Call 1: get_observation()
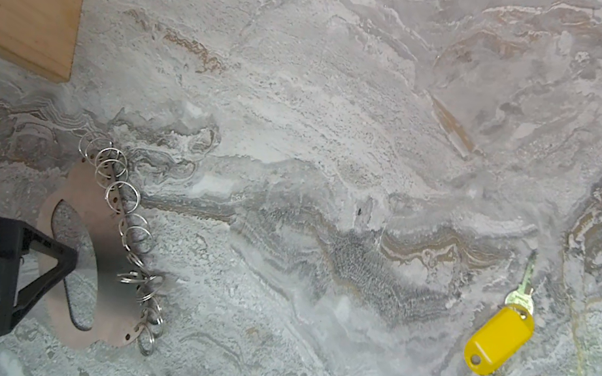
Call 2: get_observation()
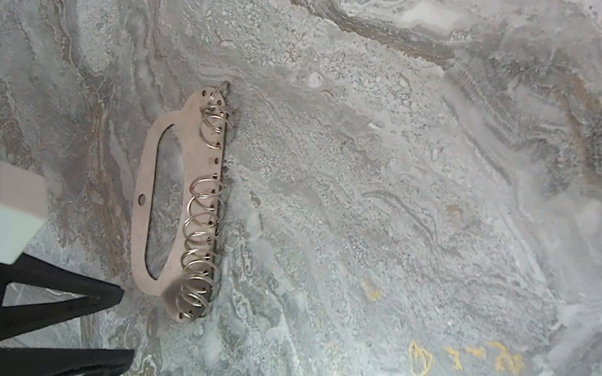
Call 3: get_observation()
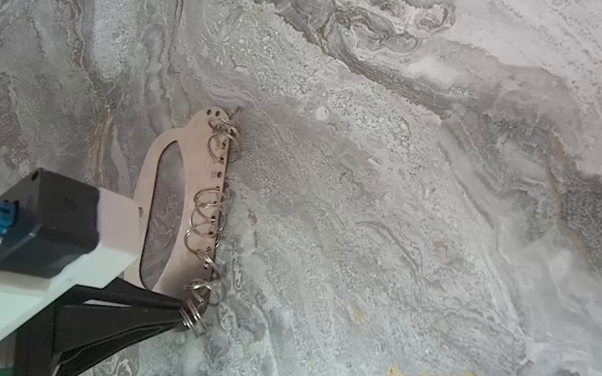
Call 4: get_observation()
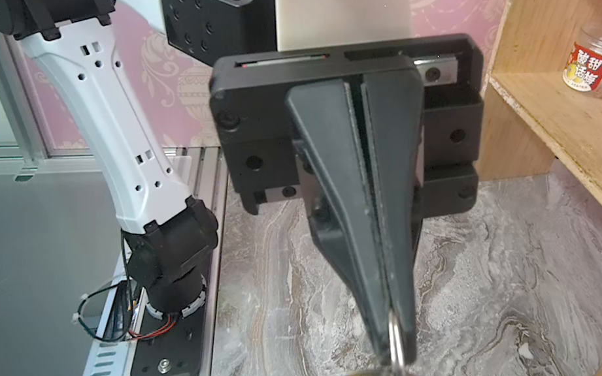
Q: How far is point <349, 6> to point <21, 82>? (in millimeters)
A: About 747mm.
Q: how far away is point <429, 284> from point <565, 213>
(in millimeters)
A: About 316mm.
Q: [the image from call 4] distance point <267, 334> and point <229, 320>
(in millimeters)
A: About 53mm.
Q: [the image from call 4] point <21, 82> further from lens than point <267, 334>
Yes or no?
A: Yes.
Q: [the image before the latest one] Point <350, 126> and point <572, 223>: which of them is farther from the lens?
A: Point <350, 126>.
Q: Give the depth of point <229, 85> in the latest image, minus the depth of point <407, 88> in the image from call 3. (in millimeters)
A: -130mm.
